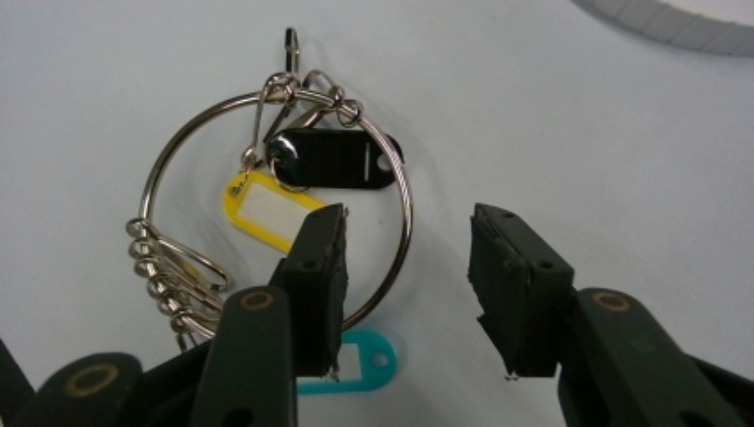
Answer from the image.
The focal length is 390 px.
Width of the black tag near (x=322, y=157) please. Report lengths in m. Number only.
0.021
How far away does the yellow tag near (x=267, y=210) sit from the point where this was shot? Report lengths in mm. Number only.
143
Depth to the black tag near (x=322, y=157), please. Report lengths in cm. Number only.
13.5
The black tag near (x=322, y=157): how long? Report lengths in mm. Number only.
38
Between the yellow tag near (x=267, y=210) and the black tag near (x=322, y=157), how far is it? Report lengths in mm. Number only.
29
